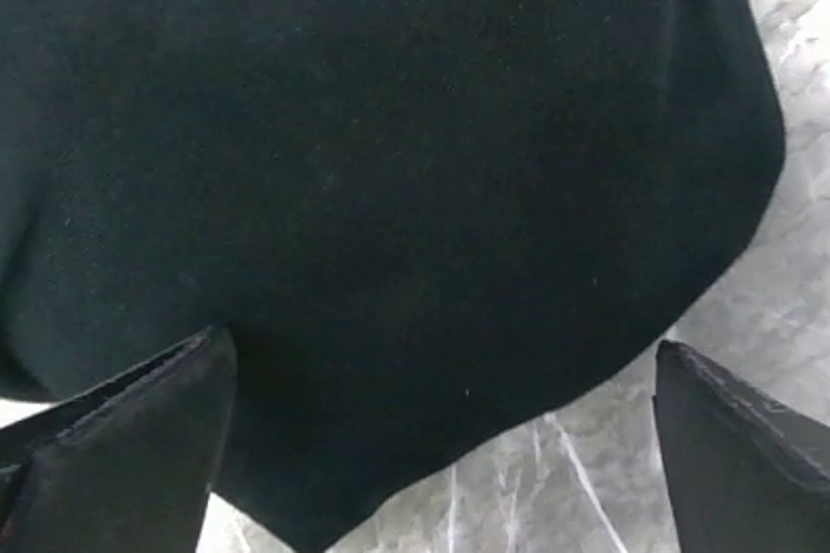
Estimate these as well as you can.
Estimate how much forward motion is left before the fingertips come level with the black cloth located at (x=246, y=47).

Approximately 2.9 centimeters.

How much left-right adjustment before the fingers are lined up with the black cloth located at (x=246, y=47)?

Left 3.1 centimeters.

